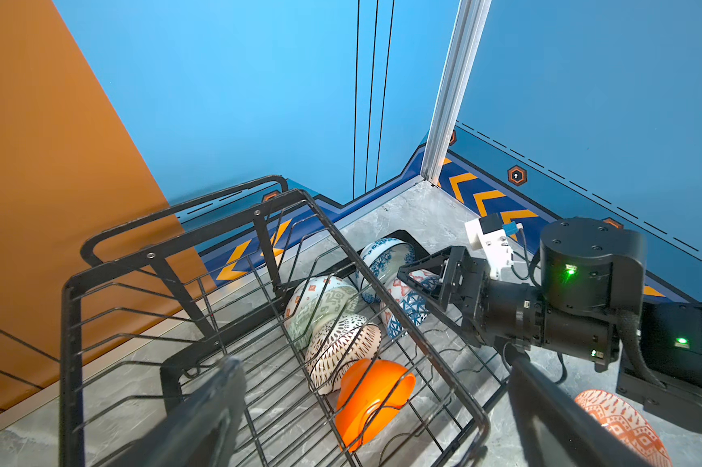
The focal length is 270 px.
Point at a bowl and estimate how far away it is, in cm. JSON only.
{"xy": [362, 413], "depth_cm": 30.8}
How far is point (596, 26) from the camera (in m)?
0.429
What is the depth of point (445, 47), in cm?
57.9
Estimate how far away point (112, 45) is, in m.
0.255
